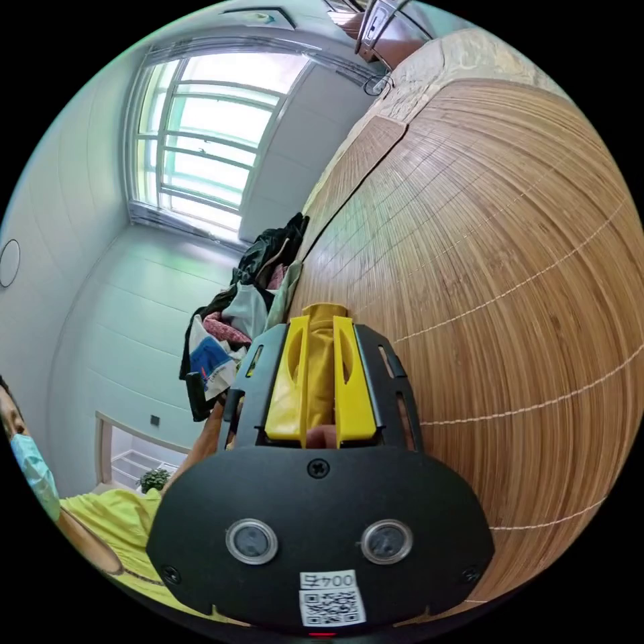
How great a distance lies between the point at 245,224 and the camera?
2388 millimetres

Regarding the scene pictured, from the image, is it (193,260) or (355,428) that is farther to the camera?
(193,260)

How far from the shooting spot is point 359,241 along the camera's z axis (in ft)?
1.084

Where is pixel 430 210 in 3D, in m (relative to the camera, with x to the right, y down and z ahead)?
(0.129, -0.137, 0.178)

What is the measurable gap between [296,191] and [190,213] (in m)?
1.867

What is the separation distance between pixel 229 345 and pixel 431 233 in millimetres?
865

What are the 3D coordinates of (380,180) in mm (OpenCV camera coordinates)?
(124, -312, 320)

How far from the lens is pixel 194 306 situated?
2.268m

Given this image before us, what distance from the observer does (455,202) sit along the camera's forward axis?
14.4 centimetres

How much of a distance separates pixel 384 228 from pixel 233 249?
3.109 meters

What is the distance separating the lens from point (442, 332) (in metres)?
0.136

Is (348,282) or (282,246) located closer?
(348,282)

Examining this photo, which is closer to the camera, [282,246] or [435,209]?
[435,209]

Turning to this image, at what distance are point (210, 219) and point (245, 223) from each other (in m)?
0.702

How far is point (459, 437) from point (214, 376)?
961 millimetres

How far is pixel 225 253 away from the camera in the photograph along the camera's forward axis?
9.041ft

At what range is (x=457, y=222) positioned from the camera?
5.50 inches

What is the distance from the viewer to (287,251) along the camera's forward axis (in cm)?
95.8

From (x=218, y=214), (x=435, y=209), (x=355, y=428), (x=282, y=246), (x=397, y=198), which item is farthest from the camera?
(x=218, y=214)

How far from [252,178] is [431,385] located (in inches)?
102.71

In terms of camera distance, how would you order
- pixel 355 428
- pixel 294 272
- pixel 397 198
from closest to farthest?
1. pixel 355 428
2. pixel 397 198
3. pixel 294 272

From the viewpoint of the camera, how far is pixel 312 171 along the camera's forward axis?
1.663 m

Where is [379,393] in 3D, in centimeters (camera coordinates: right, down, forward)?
(2.3, 2.8, 7.2)
